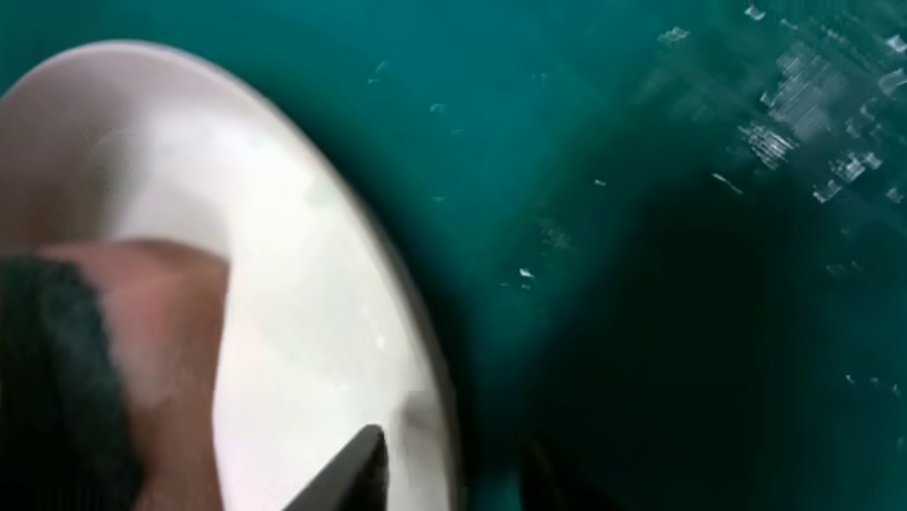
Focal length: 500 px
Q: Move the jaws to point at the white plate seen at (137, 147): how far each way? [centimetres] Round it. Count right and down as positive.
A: -8, -5
